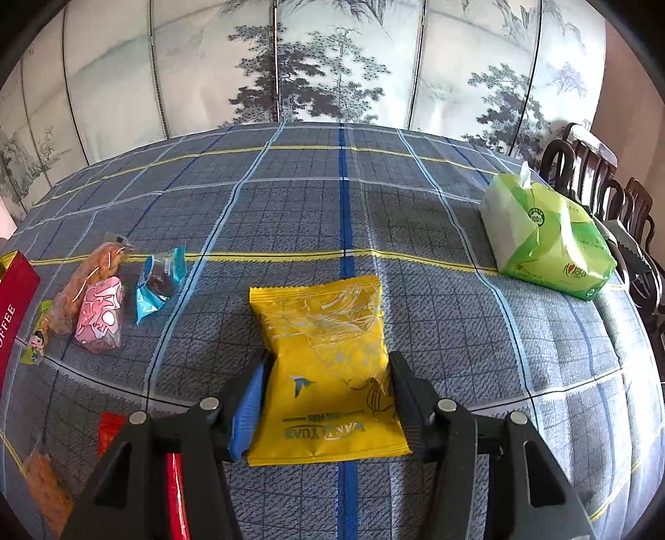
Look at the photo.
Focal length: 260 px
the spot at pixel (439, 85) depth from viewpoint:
653 millimeters
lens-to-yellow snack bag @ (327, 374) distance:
99 millimeters
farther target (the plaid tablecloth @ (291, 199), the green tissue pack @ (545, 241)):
The plaid tablecloth
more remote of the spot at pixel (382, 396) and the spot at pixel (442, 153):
The spot at pixel (442, 153)
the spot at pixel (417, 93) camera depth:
695 millimeters
